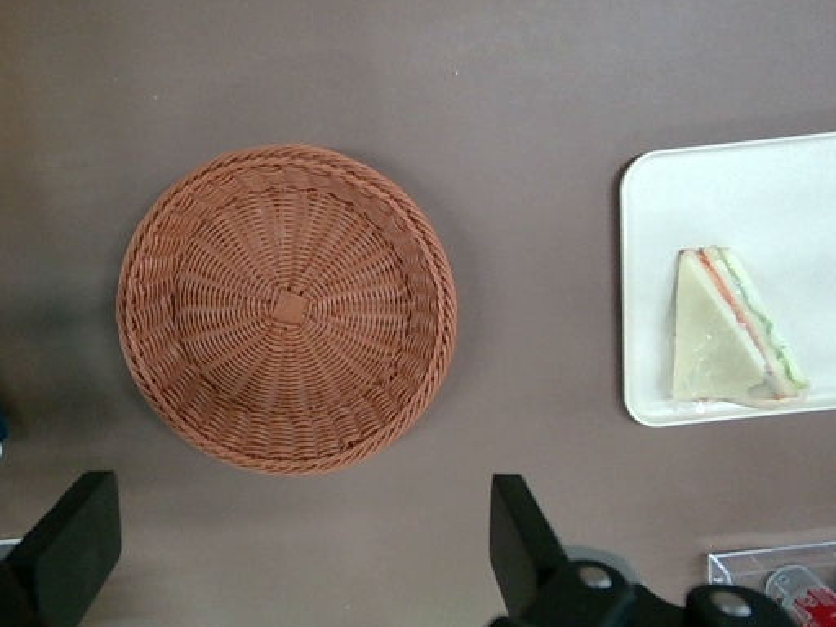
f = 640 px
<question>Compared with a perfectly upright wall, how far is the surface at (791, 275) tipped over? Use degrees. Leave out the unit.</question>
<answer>90</answer>
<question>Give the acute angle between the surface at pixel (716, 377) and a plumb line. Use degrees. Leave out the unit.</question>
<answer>2</answer>
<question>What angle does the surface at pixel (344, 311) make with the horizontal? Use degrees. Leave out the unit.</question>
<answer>1</answer>
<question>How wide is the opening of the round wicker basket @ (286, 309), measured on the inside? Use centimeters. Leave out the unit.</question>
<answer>27</answer>
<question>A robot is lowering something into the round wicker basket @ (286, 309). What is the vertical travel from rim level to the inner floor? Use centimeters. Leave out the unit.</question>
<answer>5</answer>
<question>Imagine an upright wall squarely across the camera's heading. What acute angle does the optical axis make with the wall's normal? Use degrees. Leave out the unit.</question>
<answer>74</answer>
